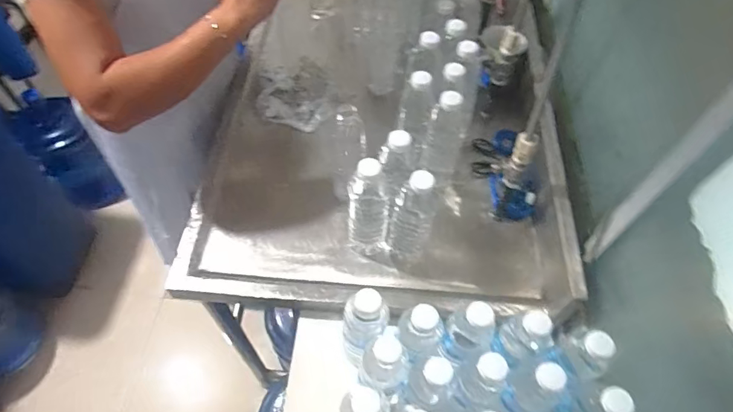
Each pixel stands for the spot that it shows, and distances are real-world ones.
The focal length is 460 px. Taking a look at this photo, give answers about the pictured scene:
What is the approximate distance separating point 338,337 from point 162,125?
24.93 inches

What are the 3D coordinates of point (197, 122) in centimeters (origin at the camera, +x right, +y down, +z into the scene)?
(-38.3, -18.9, 104.8)

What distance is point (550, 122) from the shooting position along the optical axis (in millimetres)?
780

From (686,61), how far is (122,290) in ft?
6.31

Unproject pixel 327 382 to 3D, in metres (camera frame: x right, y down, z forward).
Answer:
(-0.063, 0.286, 0.753)

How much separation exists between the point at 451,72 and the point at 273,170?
0.39m

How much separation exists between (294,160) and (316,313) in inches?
12.02

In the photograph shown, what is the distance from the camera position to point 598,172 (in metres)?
1.09

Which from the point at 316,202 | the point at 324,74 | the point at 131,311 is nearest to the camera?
the point at 316,202

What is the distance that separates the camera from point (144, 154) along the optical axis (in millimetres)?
1049

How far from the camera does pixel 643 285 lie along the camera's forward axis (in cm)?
60.9

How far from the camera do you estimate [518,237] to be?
32.44 inches

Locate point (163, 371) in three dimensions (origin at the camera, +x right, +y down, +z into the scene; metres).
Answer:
(-0.734, 0.598, 1.678)

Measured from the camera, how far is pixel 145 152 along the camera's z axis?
1048mm

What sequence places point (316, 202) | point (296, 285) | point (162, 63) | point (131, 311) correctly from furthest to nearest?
point (131, 311), point (316, 202), point (296, 285), point (162, 63)

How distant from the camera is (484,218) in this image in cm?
86.4

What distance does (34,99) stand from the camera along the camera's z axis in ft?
5.11

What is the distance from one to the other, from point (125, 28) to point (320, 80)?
379 mm

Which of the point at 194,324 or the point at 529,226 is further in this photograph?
the point at 194,324

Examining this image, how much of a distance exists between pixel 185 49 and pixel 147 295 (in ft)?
4.33

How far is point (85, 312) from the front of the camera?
5.534 ft

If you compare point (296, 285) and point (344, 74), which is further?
point (344, 74)

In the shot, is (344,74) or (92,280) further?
(92,280)
